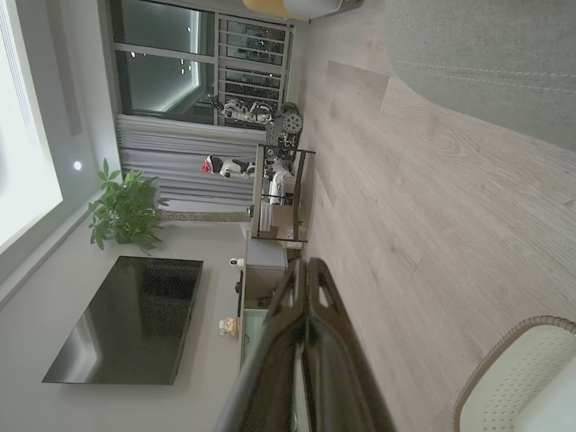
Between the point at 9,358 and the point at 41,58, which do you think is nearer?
the point at 9,358

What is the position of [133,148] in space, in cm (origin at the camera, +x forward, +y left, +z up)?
(385.0, 184.5, 80.4)

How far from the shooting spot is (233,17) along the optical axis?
342.5 centimetres

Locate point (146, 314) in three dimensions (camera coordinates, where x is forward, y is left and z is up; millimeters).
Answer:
(2287, 1013, -709)

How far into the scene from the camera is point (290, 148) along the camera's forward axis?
3.249 metres

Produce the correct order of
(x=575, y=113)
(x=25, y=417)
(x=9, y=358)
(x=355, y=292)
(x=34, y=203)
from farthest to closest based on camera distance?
(x=34, y=203) → (x=9, y=358) → (x=25, y=417) → (x=355, y=292) → (x=575, y=113)

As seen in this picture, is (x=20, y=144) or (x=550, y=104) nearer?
(x=550, y=104)

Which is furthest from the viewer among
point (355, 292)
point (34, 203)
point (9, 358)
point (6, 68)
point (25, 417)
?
point (34, 203)

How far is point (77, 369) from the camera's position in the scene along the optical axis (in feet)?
6.196

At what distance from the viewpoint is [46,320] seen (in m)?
2.272

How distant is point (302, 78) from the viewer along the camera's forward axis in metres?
3.488

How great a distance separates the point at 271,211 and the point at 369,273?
4.985 feet

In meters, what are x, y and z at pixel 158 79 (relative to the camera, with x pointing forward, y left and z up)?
(3.787, 1.535, 1.623)

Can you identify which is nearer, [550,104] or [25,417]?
[550,104]

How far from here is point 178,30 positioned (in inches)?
139.36

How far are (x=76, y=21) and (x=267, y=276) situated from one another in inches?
123.19

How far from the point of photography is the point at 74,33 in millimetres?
3163

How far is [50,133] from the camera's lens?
3.059 meters

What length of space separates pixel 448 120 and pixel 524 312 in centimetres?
49.9

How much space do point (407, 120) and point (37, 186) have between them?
3.420m

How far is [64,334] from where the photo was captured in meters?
2.176

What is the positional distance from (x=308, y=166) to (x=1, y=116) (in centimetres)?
254.0

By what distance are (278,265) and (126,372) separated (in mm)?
1186
